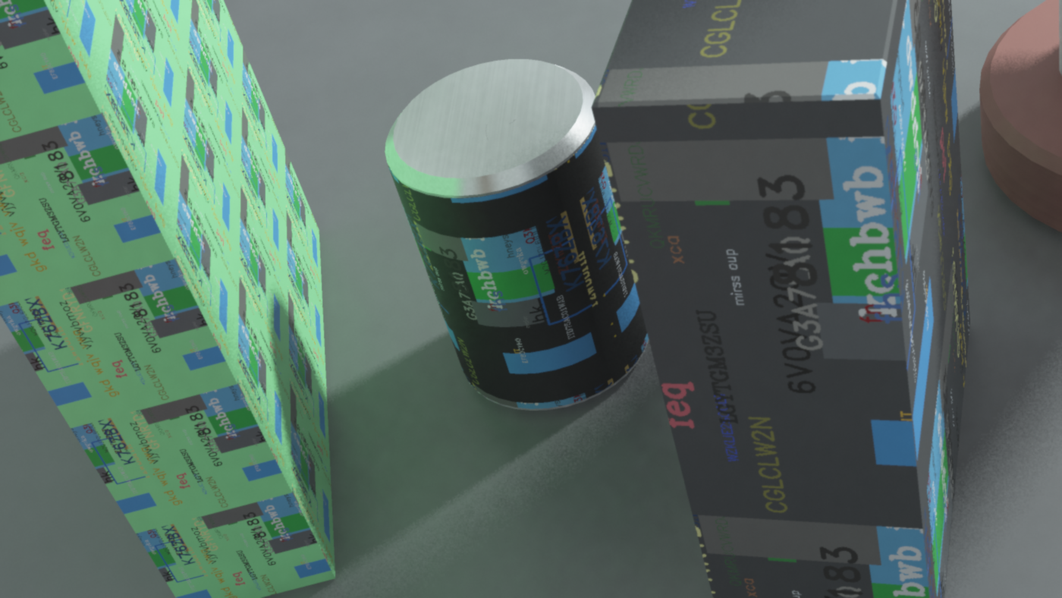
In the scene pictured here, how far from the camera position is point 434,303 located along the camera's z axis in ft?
2.077

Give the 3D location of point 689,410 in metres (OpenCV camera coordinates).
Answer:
(0.041, 0.029, 0.403)

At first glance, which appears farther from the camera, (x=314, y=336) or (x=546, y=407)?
(x=314, y=336)

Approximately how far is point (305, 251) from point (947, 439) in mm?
282

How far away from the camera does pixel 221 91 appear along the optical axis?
56.1cm

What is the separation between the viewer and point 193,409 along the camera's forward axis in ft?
1.567

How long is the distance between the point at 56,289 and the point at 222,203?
0.087 meters

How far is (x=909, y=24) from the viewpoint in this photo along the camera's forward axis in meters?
0.367

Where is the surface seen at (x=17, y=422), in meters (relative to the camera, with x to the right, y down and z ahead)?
(-0.210, 0.050, 0.638)

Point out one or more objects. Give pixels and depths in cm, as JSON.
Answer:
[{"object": "can", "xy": [520, 232], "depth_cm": 51.3}]

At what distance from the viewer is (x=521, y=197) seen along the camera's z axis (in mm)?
504

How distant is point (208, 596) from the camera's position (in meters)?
0.534

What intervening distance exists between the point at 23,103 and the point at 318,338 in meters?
0.231

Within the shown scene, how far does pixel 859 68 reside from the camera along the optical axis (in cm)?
32.8

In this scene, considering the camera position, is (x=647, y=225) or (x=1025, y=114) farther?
(x=1025, y=114)

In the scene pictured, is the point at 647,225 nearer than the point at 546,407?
Yes

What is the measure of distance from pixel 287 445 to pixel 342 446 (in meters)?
0.067

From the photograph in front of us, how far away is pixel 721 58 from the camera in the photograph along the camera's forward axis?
343mm
